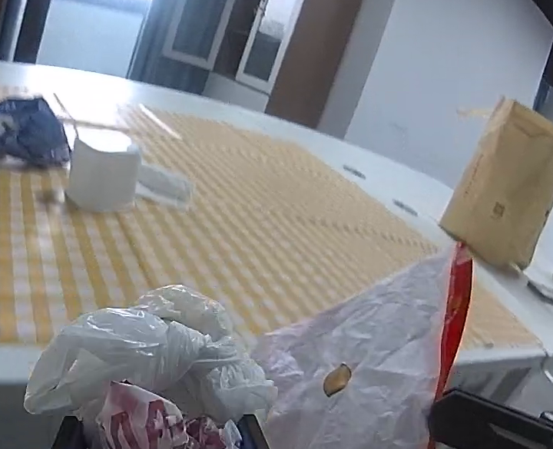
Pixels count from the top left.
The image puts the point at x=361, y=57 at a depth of 9.6 ft.
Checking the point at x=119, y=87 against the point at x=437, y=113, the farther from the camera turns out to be the point at x=437, y=113.
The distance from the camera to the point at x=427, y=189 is 5.1 ft.
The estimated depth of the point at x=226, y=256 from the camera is 1.4 ft.
